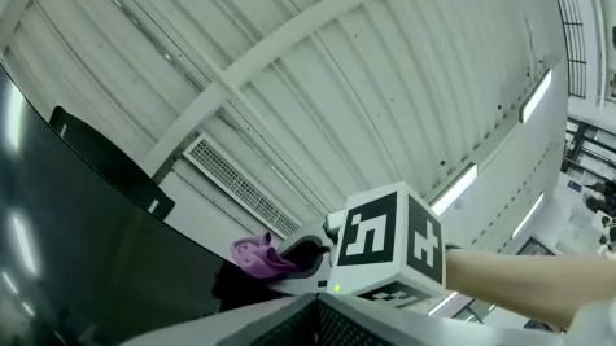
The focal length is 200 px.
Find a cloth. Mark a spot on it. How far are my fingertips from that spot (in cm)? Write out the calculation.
Where the fingertips would meet: pixel (323, 286), depth: about 11.0 cm
Cloth: pixel (262, 257), depth: about 21.0 cm
Forward = object depth - fingertip depth = 21.0 - 11.0 = 10.0 cm
Right of the fingertips: about -6.1 cm
Down from the fingertips: about 1.4 cm
Total distance = sqrt(forward^2 + right^2 + down^2) = sqrt(10.0^2 + (-6.1)^2 + 1.4^2) = 11.8 cm
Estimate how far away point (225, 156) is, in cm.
106.7
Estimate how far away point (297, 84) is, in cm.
117.6
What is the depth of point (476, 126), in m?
1.70
